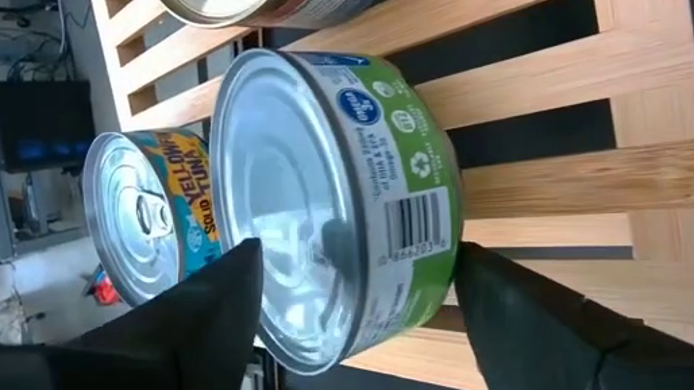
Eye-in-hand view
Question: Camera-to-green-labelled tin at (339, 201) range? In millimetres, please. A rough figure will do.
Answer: around 94 millimeters

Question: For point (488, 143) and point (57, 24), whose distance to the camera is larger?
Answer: point (57, 24)

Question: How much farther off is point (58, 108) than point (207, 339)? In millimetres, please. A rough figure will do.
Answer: around 2213 millimeters

